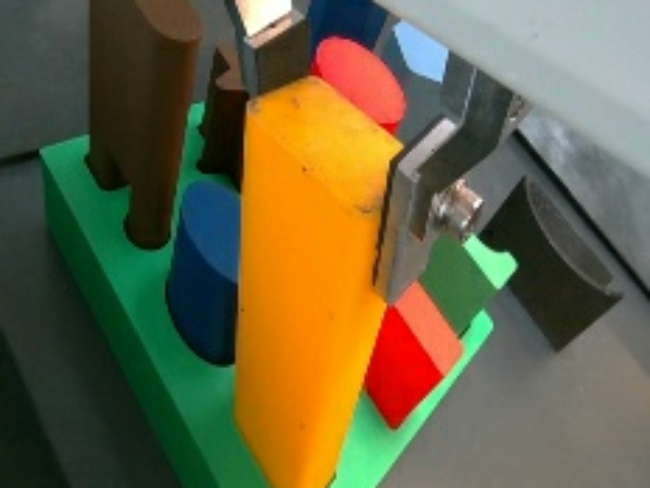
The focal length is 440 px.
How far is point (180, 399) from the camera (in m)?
0.224
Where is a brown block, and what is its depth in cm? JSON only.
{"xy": [147, 37], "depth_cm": 18.4}
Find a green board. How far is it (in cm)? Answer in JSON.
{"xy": [189, 399], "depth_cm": 22.5}
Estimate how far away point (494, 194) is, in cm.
53.6
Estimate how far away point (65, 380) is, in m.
0.252
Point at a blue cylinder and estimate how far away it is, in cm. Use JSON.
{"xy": [203, 287], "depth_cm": 21.3}
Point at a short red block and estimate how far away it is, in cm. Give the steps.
Pixel: (416, 349)
Endpoints: (370, 392), (440, 317)
Apparent size = √((440 − 370)² + (392 − 317)²) = 103 px
Physical size ≈ 5.6 cm
Distance from the camera = focal length × physical size ÷ apparent size = 440 × 5.6 ÷ 103 = 23.9 cm
